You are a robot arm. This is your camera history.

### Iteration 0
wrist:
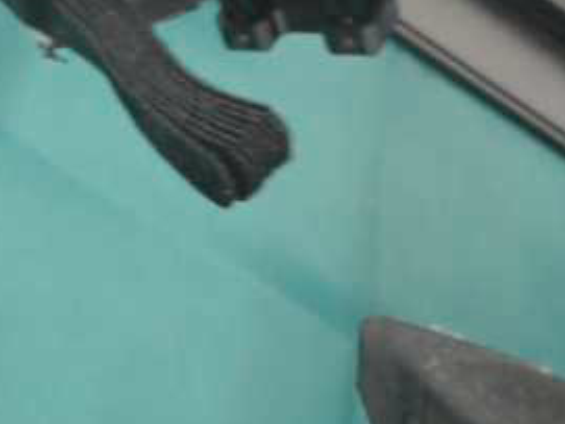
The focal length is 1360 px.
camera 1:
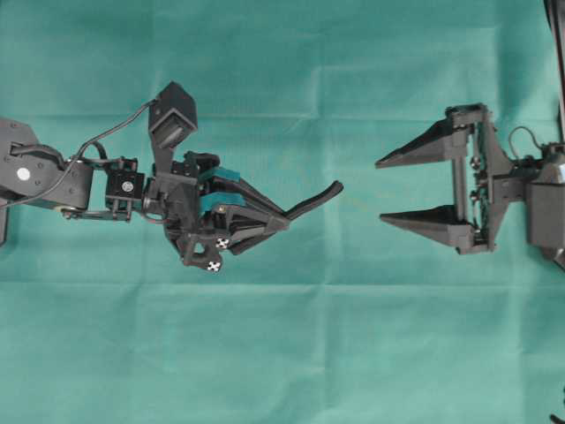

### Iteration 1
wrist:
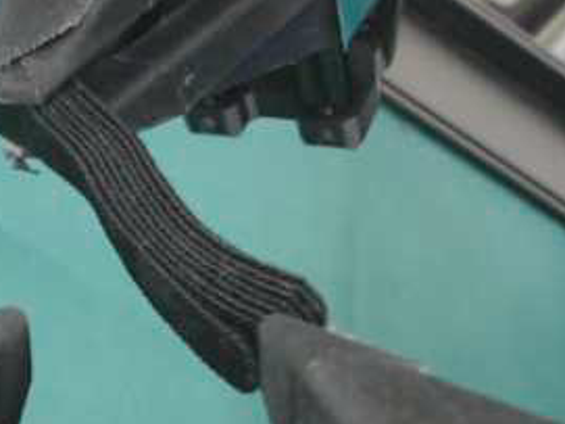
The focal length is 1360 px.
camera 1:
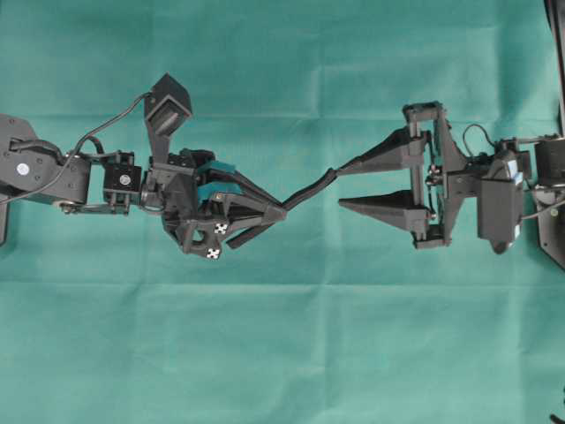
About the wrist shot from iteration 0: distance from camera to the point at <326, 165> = 61.6 cm
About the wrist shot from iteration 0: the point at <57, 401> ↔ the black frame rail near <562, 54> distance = 52.9 cm
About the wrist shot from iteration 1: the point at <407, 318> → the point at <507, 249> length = 11.8 cm
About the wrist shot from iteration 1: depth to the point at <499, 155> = 74.2 cm
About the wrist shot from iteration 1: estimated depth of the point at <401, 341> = 57.3 cm
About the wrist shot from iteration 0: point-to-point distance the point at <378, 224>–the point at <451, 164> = 9.2 cm
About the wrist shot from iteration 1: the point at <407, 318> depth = 58.9 cm
